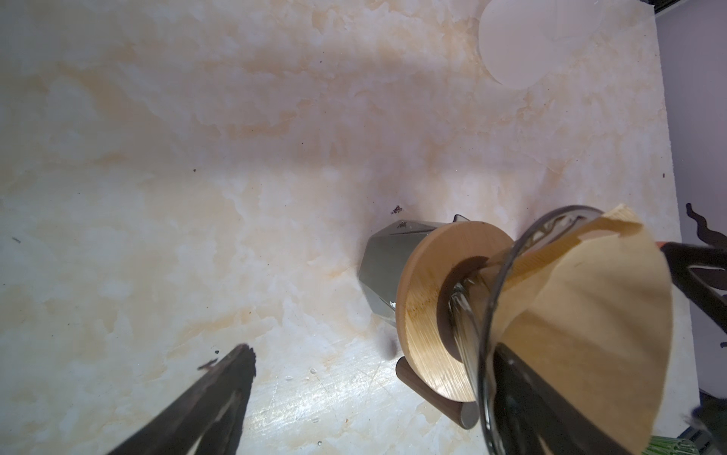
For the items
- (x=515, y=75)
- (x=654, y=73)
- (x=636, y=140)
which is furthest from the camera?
(x=654, y=73)

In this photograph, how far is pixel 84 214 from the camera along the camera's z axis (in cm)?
17.3

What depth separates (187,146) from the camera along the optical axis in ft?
0.642

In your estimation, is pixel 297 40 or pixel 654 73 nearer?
pixel 297 40

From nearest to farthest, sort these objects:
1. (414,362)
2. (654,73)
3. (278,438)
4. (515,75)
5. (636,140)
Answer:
(414,362) < (278,438) < (515,75) < (636,140) < (654,73)

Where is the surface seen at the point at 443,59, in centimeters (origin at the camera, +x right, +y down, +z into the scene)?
(8.6, -16.5, 28.7)

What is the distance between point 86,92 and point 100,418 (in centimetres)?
20.9

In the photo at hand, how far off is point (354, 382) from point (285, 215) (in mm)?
156

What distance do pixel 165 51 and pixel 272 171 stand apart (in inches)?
4.43

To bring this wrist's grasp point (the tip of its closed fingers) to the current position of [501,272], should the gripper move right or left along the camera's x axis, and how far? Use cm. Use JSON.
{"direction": "right", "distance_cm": 4.7}

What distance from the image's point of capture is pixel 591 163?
1.230ft

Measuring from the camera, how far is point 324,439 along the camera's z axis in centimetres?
22.3

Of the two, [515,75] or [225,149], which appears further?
[515,75]

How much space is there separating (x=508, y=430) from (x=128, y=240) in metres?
0.243

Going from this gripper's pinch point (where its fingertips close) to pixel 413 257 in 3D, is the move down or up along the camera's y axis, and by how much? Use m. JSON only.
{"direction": "up", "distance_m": 0.029}

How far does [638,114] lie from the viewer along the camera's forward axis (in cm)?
42.8

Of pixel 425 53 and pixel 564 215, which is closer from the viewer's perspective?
pixel 564 215

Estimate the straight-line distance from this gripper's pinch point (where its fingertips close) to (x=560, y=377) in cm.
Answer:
10.5

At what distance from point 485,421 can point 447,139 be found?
0.252 metres

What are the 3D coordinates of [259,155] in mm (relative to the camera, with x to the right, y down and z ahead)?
(-92, -48, 214)

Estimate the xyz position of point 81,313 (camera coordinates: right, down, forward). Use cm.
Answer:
(-19.3, 6.1, 17.0)

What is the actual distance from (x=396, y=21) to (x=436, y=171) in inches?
6.04

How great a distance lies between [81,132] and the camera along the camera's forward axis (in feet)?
0.571

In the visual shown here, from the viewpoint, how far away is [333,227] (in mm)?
234

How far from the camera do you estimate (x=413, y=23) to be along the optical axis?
0.901 feet

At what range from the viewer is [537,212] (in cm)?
33.0

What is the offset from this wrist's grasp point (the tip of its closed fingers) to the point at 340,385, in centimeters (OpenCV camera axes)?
(-2.4, 9.3, 13.6)
